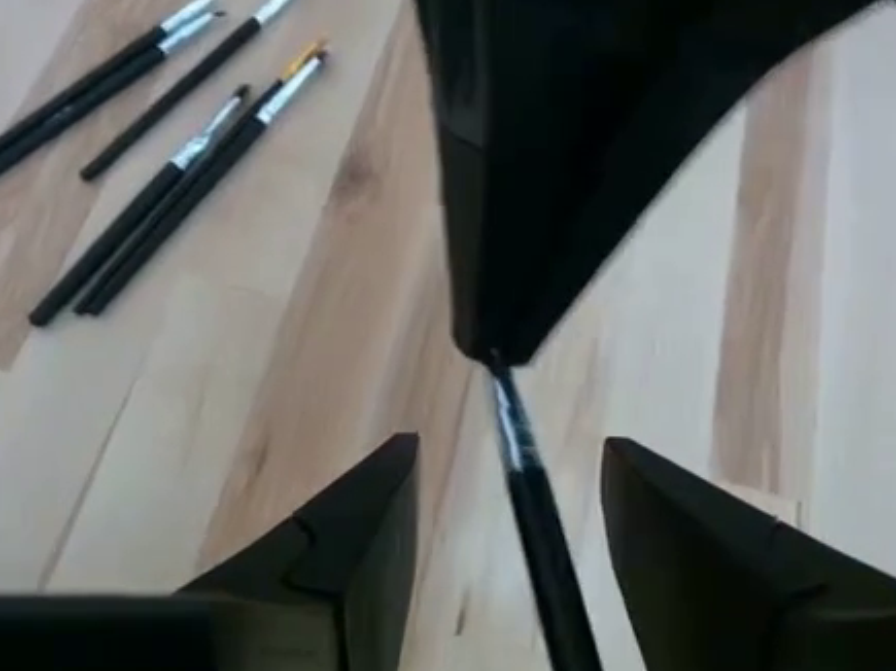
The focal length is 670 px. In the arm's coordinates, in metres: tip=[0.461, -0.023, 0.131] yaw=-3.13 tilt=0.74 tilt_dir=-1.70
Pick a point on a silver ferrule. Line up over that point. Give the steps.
Silver ferrule: at (272, 7)
Going straight down, the gripper lands at: (513, 461)
Error right in the picture ~ -0.075 m
Error up in the picture ~ 0.235 m
Picture right, in the arm's axes = (cos(yaw), sin(yaw)) = (cos(-3.13), sin(-3.13)) = (-1.000, -0.012)
Picture up, in the arm's axes = (-sin(yaw), cos(yaw)) = (0.012, -1.000)
Move = error right * picture right + error up * picture up = -0.075 * (-1.000, -0.012) + 0.235 * (0.012, -1.000) = (0.078, -0.234) m
Target = tip + move = (0.461, -0.023) + (0.078, -0.234) = (0.539, -0.257) m
Distance to move = sqrt(0.078**2 + (-0.234)**2) = 0.247 m
Lined up before moving (within 0.02 m)? 0.247 >= 0.02, so no
